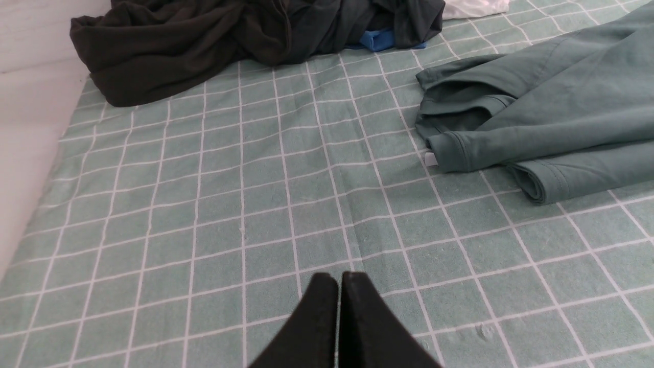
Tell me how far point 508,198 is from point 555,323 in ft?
0.407

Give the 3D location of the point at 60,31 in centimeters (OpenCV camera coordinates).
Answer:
(-44.7, -26.3, 76.8)

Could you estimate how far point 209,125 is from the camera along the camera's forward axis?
577mm

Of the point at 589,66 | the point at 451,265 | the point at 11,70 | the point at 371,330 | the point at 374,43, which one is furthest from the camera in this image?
the point at 11,70

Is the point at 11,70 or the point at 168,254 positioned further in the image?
the point at 11,70

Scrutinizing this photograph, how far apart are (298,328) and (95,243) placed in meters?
0.444

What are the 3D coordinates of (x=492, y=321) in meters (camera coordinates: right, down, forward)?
(0.121, 0.098, 0.345)

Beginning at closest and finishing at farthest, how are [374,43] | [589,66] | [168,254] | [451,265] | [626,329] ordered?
[626,329]
[451,265]
[168,254]
[589,66]
[374,43]

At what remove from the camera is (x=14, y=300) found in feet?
1.410

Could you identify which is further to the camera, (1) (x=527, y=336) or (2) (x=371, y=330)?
(1) (x=527, y=336)

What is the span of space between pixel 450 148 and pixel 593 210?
0.131 m

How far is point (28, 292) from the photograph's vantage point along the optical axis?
43.4 centimetres

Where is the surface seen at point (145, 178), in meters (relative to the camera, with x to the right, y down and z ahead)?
(-0.208, -0.013, 0.525)

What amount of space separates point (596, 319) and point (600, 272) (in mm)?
42

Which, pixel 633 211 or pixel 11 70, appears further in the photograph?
pixel 11 70

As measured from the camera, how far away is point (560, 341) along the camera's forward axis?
327 millimetres

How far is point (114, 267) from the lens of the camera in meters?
0.441

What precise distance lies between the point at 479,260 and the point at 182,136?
380 millimetres

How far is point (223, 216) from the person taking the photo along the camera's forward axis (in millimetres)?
463

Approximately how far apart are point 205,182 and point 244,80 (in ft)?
0.645

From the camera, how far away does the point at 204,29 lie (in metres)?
0.613

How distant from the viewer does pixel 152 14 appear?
632mm

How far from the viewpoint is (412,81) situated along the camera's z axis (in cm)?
57.4
